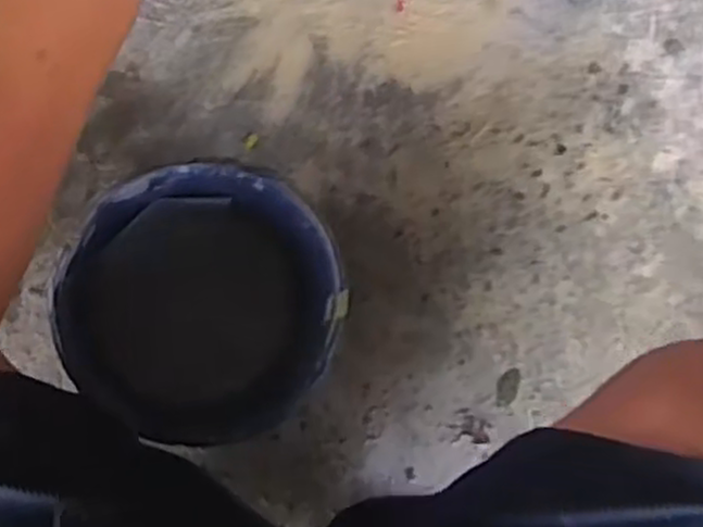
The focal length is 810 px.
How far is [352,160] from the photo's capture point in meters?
0.88

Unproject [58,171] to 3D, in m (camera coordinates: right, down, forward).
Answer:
(-0.121, -0.038, 0.320)

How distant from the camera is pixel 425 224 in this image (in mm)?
903

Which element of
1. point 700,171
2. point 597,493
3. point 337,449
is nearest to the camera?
point 597,493

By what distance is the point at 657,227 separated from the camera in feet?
3.09

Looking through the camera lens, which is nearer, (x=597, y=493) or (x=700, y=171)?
(x=597, y=493)

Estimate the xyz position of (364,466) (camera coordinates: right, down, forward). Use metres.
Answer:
(0.010, 0.216, 0.867)

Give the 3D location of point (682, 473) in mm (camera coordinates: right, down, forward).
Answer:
(214, 141, 583)

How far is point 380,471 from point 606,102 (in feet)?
1.50

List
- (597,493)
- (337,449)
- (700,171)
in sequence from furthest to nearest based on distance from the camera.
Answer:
(700,171), (337,449), (597,493)

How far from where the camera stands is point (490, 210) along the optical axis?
911 mm

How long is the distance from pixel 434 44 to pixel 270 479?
1.616 feet

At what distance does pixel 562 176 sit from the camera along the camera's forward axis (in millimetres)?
920

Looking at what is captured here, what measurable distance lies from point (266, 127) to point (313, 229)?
249mm

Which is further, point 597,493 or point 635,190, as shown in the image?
point 635,190

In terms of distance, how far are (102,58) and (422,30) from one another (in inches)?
24.35

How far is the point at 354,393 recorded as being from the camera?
2.845 ft

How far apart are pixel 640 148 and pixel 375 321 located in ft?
1.10

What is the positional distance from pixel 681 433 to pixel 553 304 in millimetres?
335

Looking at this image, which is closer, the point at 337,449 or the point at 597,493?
the point at 597,493

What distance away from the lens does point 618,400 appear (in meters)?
0.63

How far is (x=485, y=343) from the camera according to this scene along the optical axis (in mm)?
899

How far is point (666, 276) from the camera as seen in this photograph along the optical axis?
94.0 cm
